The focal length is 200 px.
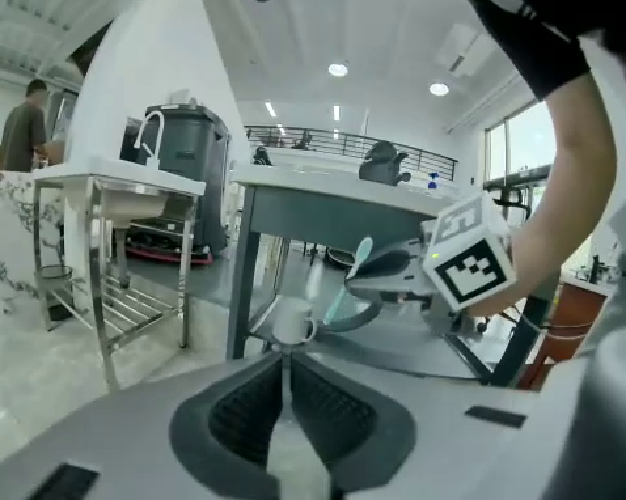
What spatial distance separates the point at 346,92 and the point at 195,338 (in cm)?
697.5

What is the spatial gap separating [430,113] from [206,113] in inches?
272.19

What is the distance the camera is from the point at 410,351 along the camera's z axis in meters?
0.499

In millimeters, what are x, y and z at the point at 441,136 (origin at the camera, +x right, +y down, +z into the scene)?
(4235, -3613, 5477)

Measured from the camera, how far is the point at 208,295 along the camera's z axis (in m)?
0.821

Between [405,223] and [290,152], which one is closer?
[405,223]

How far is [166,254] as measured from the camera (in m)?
0.978

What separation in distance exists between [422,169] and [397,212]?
6.888m

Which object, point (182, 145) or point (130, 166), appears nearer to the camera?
point (130, 166)

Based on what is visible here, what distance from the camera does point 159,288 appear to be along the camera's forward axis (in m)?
0.765

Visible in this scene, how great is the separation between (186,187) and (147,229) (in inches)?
25.69

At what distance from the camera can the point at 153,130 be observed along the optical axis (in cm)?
91.0

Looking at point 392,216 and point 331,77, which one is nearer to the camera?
point 392,216

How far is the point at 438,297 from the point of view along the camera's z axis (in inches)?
7.35

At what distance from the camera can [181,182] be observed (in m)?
0.578

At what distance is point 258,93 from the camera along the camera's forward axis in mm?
5414

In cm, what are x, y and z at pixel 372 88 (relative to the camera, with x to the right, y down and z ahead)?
(189.5, -475.3, 492.6)

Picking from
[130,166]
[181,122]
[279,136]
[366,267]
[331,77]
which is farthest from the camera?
[279,136]

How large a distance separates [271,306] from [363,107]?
689.1cm

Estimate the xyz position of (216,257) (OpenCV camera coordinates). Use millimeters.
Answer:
(-752, 55, 1432)

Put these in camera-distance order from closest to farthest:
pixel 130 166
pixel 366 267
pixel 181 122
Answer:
pixel 366 267 < pixel 130 166 < pixel 181 122

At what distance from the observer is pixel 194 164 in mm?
1005

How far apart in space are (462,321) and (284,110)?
7425mm
